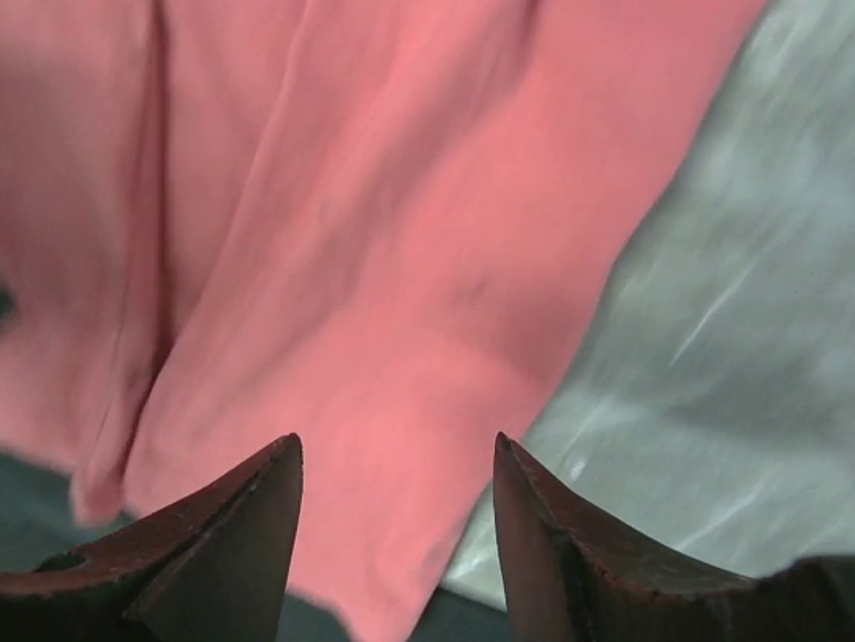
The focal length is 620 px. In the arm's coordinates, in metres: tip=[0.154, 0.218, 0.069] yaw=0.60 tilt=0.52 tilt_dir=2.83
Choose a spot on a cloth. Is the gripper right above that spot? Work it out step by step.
Cloth: at (338, 222)
Where the gripper would land: (465, 351)
Gap right in the picture ≈ -0.042 m
Gap up in the picture ≈ 0.038 m
Picture right, in the arm's axes = (cos(yaw), sin(yaw)) = (cos(0.60), sin(0.60)) = (0.825, 0.565)
Picture up, in the arm's axes = (-sin(yaw), cos(yaw)) = (-0.565, 0.825)
Move = gap right × picture right + gap up × picture up = -0.042 × (0.825, 0.565) + 0.038 × (-0.565, 0.825) = (-0.056, 0.008) m
Goal = tip + move = (0.154, 0.218) + (-0.056, 0.008) = (0.098, 0.226) m
Distance to move = √((-0.056)² + 0.008²) = 0.057 m
Lined up (within 0.02 m)? 0.057 ≥ 0.02, so no
